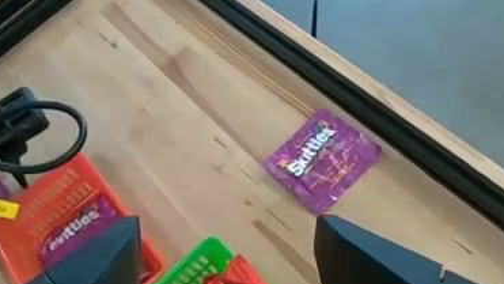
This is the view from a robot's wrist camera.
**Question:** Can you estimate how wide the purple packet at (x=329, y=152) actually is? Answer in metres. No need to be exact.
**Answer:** 0.08 metres

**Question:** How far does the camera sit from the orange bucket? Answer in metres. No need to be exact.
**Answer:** Estimated at 0.44 metres.

